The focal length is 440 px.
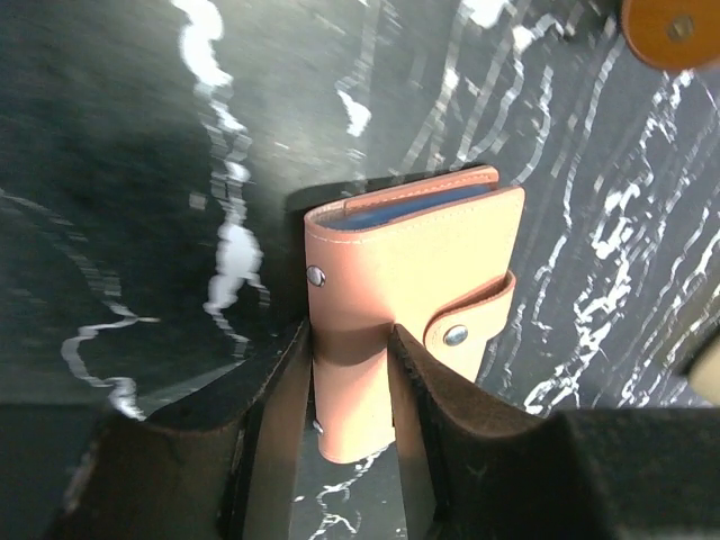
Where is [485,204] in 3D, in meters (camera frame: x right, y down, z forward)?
(0.041, -0.021, 0.136)

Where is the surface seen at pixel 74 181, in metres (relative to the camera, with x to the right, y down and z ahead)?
(-0.060, -0.020, 0.094)

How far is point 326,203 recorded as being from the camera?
0.419 feet

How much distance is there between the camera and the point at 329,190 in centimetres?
12.6

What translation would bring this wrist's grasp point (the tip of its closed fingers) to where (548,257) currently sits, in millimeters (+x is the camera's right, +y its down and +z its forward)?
(91, -26, 51)

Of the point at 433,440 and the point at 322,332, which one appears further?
the point at 322,332

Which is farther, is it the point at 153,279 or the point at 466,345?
the point at 466,345

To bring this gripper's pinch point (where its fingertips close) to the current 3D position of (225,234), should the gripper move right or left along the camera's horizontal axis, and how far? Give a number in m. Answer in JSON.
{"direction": "left", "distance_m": 0.032}

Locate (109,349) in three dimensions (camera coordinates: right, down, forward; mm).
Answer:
(-66, 21, 119)

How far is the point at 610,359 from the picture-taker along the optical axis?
31.0cm

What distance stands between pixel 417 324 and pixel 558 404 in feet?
0.718

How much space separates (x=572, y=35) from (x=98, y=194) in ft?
0.473

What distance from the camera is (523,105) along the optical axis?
0.470 feet

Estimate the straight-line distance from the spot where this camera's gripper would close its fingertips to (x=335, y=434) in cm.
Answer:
4.2

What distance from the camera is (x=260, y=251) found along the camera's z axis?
126 millimetres

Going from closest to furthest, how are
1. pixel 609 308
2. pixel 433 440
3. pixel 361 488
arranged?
pixel 433 440, pixel 361 488, pixel 609 308

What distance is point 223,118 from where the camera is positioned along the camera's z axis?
102 mm

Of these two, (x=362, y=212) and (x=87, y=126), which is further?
(x=362, y=212)

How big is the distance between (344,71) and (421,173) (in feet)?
0.138

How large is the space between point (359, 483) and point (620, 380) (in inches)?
9.53

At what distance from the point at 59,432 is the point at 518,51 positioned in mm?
145

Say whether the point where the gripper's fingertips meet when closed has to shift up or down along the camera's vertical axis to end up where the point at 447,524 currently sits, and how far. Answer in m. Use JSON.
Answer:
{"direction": "down", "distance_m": 0.020}

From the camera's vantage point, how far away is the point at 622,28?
0.146m

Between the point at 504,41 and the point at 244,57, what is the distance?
0.077m

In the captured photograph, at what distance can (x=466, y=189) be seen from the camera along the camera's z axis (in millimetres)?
141

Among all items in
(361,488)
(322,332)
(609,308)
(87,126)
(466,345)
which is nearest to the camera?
(87,126)

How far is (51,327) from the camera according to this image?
10.8 cm
